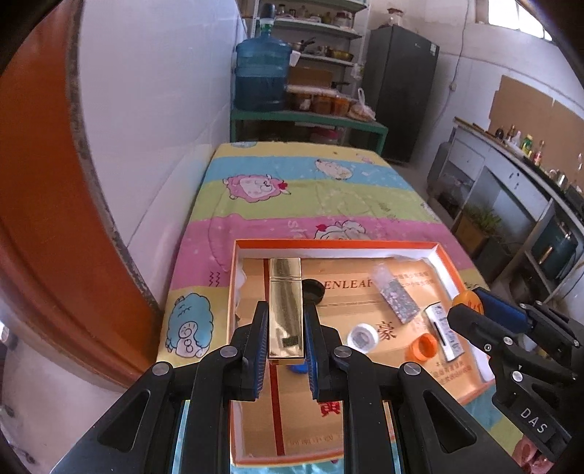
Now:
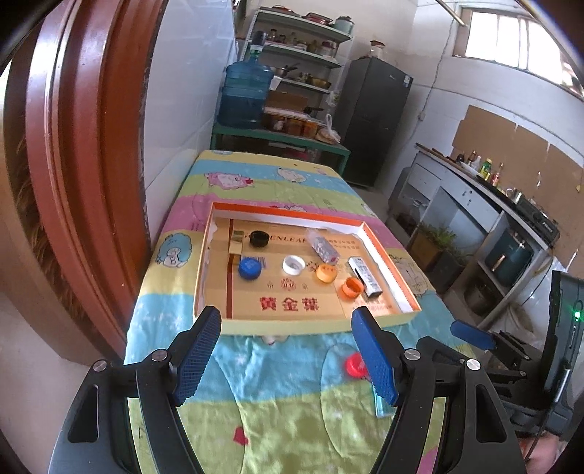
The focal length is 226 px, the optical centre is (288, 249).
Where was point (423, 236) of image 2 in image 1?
[468, 220]
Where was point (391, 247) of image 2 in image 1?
[463, 268]
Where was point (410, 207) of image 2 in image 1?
[451, 186]
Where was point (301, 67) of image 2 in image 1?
[318, 41]
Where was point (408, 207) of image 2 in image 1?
[450, 186]
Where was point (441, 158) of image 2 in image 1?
[483, 134]
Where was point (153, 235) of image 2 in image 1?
[159, 293]
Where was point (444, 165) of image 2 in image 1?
[487, 143]
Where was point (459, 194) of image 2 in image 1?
[506, 177]
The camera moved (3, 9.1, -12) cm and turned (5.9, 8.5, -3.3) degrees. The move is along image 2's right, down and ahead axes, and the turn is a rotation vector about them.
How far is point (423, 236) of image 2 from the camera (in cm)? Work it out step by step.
Same point in image 1: (468, 220)
Lens distortion: too large to triangulate
Estimated depth ≈ 134.8 cm
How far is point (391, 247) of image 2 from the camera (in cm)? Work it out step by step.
Same point in image 1: (463, 268)
Lens distortion: too large to triangulate
Estimated depth ≈ 46.6 cm
